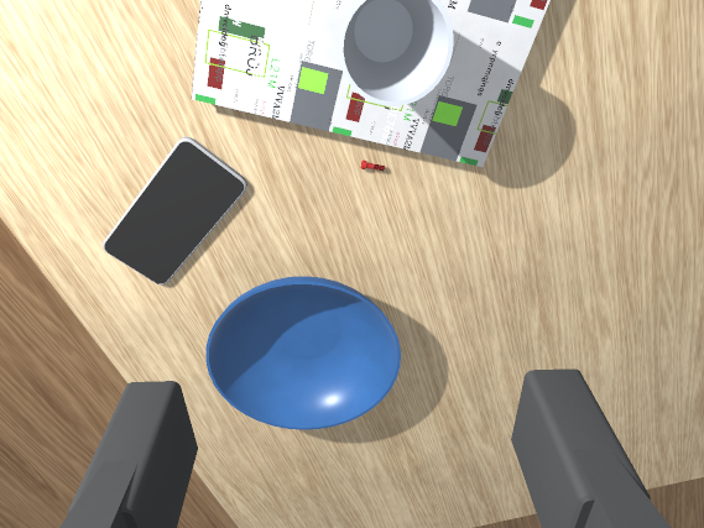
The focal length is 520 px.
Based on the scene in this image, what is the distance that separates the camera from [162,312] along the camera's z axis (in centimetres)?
53.1

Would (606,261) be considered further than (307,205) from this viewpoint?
Yes

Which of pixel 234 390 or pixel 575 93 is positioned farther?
pixel 234 390

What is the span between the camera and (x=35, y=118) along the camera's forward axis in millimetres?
425

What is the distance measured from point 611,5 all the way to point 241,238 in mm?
359

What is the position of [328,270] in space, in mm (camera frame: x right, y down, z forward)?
(-24, 6, 515)

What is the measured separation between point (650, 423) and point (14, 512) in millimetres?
1906

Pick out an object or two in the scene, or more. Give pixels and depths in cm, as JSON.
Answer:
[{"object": "book", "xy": [301, 77], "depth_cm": 40.3}, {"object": "bolt", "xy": [371, 166], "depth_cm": 45.5}, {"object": "bowl", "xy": [303, 354], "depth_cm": 56.4}, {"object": "phone", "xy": [175, 212], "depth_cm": 46.6}, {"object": "cup", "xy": [396, 43], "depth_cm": 39.1}]

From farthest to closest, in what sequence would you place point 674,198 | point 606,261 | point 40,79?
point 606,261 > point 674,198 > point 40,79

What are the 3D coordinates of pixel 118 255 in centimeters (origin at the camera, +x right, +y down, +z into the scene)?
(-22.1, -0.8, 48.6)

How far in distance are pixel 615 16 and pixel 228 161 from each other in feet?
1.082

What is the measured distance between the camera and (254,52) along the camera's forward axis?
39.2 centimetres

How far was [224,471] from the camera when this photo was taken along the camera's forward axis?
664 millimetres

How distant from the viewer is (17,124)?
42.7 centimetres

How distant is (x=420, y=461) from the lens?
0.671 m

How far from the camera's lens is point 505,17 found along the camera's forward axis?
389mm

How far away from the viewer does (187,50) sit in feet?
1.330

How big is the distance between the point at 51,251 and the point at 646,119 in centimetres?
55.0
